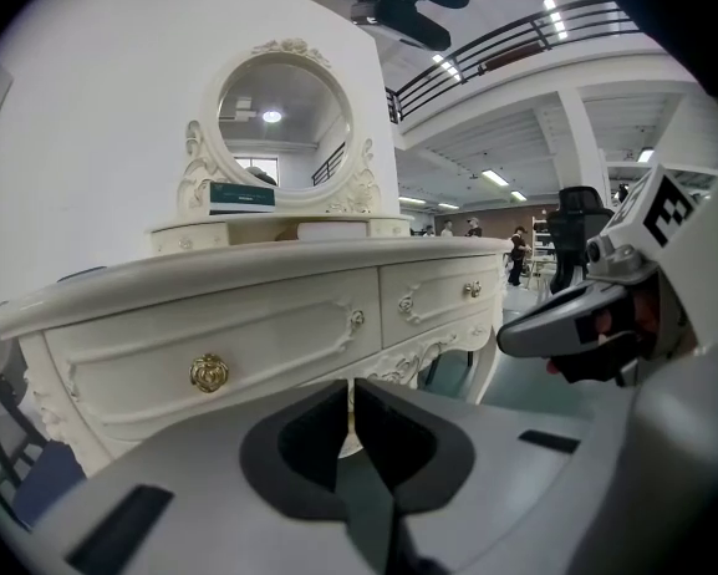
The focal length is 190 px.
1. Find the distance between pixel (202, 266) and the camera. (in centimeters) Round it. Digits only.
14
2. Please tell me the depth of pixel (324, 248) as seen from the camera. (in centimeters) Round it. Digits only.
21
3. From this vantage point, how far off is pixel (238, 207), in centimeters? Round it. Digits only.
43
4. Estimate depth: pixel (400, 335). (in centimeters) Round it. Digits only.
33
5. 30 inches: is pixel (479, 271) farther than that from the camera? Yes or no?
No
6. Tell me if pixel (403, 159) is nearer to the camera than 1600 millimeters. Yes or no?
No
